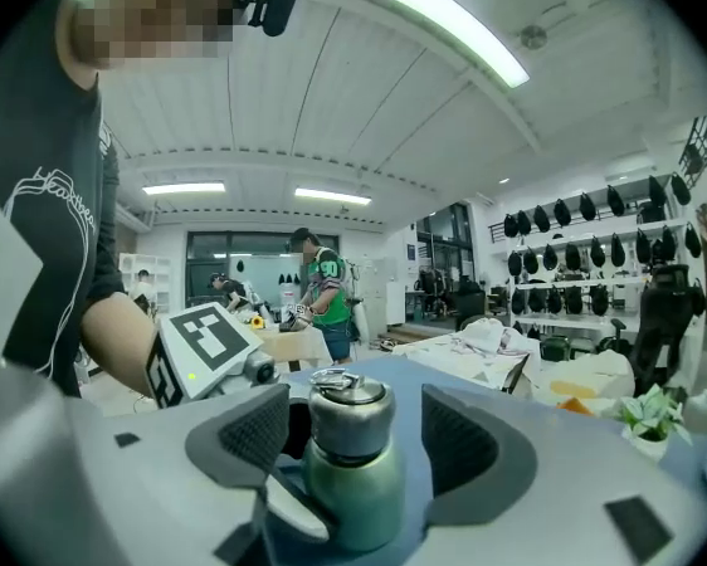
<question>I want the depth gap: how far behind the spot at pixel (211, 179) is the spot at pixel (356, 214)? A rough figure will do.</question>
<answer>by 1.9 metres</answer>
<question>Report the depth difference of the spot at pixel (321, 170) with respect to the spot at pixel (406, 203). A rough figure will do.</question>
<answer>Around -1.3 metres, I think.</answer>
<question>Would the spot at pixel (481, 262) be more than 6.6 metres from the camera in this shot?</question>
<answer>no</answer>
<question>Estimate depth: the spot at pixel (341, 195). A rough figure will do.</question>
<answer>Close to 2.7 metres.</answer>
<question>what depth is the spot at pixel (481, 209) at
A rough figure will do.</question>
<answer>Depth: 5.4 metres.</answer>
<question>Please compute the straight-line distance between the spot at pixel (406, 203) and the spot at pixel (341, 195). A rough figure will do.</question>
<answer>That's roughly 1.6 metres.</answer>
